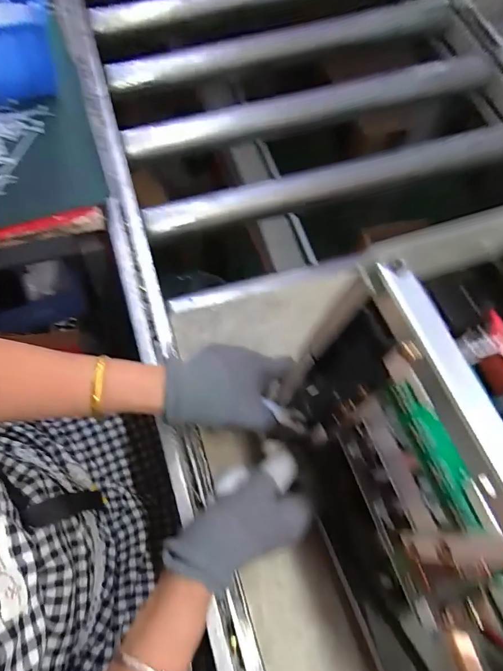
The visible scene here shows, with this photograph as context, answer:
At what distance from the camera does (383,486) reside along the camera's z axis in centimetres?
28.6

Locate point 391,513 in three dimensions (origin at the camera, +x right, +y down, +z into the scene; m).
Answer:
(0.094, 0.127, 0.279)

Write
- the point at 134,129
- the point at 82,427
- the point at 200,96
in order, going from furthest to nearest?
1. the point at 200,96
2. the point at 134,129
3. the point at 82,427

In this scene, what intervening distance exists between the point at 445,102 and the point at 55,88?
0.606 meters

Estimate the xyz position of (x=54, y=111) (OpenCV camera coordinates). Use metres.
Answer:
(-0.271, -0.289, 0.562)

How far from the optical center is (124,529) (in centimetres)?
50.2

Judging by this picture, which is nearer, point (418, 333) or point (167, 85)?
point (418, 333)

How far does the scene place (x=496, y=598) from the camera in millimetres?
195

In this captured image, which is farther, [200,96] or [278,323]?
[200,96]

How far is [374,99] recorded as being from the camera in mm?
751

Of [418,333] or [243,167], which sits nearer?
[418,333]

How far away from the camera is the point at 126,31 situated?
796mm

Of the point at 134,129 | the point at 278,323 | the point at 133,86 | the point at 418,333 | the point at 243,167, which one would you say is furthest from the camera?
the point at 243,167

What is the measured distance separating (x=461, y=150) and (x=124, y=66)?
513 millimetres

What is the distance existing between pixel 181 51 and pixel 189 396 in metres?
0.626

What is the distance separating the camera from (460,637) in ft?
0.910

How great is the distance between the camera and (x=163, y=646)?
251mm

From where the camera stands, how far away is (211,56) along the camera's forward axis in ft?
2.420

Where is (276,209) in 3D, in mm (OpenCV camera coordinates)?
(25, -165, 622)

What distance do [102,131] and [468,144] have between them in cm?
52.7

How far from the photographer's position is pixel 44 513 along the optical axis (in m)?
0.343

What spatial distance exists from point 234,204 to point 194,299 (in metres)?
0.163

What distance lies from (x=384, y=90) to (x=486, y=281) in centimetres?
55.7
